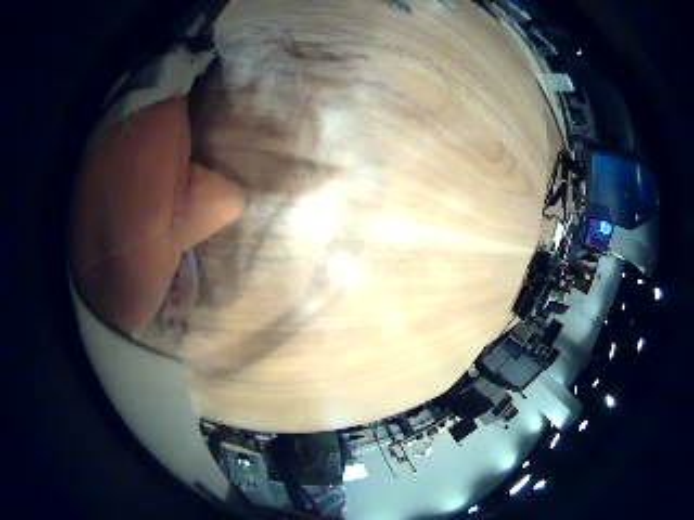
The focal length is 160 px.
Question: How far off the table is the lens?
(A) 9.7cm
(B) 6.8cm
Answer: B

